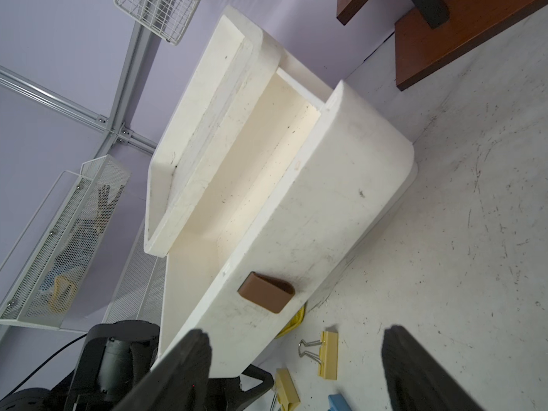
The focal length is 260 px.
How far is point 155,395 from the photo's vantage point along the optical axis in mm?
68

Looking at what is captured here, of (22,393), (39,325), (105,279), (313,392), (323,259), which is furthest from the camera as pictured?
(105,279)

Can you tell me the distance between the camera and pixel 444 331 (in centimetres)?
25.4

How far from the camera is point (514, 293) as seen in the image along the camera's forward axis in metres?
0.22

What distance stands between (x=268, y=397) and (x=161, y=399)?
440 millimetres

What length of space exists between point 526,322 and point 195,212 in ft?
1.14

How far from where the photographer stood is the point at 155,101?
2.212 feet

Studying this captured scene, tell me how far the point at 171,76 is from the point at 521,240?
0.68m

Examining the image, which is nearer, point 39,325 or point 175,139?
point 175,139

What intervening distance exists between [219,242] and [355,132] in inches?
10.39

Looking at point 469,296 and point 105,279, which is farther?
point 105,279

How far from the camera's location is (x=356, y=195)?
0.17m

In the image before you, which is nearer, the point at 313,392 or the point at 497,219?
the point at 497,219

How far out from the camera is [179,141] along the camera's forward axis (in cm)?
41.1

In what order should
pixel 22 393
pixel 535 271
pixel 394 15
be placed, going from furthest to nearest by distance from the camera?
pixel 394 15 → pixel 22 393 → pixel 535 271

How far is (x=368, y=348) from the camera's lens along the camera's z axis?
1.043 feet

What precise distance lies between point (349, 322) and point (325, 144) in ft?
0.95

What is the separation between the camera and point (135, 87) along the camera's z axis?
2.131 feet

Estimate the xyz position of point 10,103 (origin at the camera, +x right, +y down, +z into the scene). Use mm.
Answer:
(-620, -227, 655)

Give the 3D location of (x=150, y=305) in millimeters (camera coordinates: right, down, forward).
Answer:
(-254, 192, 571)

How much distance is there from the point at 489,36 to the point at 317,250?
0.37 meters

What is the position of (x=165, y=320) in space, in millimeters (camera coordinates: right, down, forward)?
(-97, 97, 250)

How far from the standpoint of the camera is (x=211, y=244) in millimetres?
362
